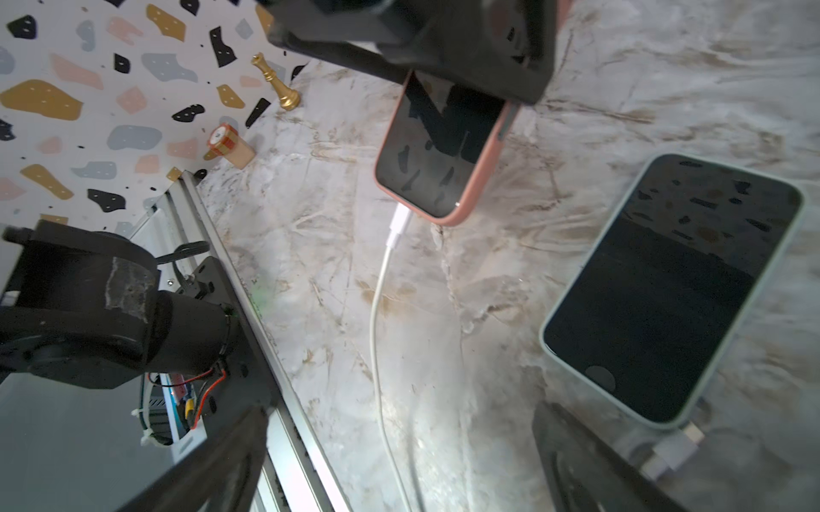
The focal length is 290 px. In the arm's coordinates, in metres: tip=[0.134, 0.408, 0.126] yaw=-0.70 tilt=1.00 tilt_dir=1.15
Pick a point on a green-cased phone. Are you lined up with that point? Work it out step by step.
Green-cased phone: at (674, 288)
Where the gripper would land, going straight down: (472, 415)
Gap right in the picture ≈ 0.119 m
Gap up in the picture ≈ 0.060 m
Picture right, in the arm's axes = (cos(yaw), sin(yaw)) = (cos(-0.70), sin(-0.70)) = (0.765, -0.644)
Picture up, in the arm's axes = (-sin(yaw), cos(yaw)) = (0.644, 0.765)
Move = gap right · picture right + gap up · picture up = 0.119 · (0.765, -0.644) + 0.060 · (0.644, 0.765) = (0.130, -0.031) m
Goal = tip + move = (0.134, 0.408) + (0.130, -0.031) = (0.264, 0.377) m
Distance to move = √(0.130² + (-0.031)²) = 0.134 m
Lined up (within 0.02 m)? 0.134 ≥ 0.02, so no
